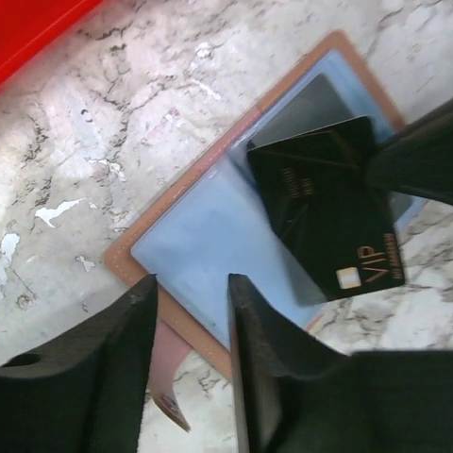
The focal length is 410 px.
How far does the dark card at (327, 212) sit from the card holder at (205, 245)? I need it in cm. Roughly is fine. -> Roughly 6 centimetres.
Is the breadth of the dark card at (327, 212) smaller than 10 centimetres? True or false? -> true
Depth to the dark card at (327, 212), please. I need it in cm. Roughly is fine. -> Close to 18 centimetres.
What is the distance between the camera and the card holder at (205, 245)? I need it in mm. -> Roughly 192 millimetres.
